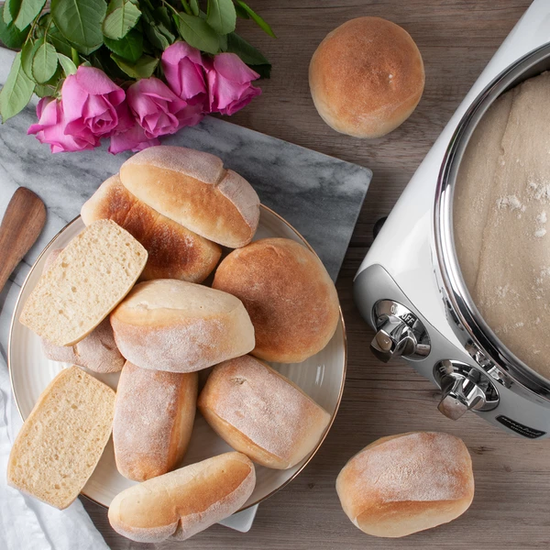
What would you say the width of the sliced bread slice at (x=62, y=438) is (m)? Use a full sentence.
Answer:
For the sliced bread slice at (x=62, y=438), the width is 0.065 m.
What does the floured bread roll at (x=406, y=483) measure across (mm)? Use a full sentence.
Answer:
Width-wise, the floured bread roll at (x=406, y=483) comes in at 78 mm.
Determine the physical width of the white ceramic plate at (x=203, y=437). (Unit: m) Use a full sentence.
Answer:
The width of the white ceramic plate at (x=203, y=437) is 0.274 m.
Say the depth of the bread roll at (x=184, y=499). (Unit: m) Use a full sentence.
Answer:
The range from the camera to the bread roll at (x=184, y=499) is 0.692 m.
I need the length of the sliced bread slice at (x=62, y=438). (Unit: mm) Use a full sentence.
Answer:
From one end to the other, the sliced bread slice at (x=62, y=438) is roughly 106 mm.
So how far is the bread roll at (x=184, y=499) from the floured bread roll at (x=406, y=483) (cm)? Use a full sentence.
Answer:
Taking depth into account, the bread roll at (x=184, y=499) and the floured bread roll at (x=406, y=483) are 17.5 cm apart.
